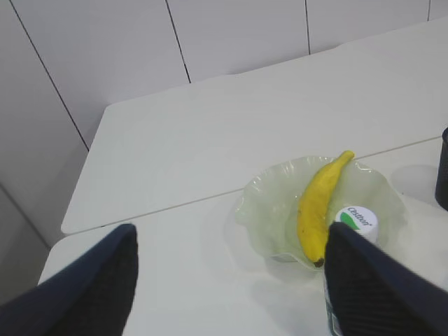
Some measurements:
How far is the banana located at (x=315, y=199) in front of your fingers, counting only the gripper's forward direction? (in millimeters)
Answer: 331 millimeters.
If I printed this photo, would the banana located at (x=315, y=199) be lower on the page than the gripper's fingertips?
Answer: No.
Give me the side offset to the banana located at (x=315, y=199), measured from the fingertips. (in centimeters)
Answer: Right 12.4 centimeters.
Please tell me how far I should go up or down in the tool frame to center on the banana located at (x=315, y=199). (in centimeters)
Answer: Down 15.8 centimeters.
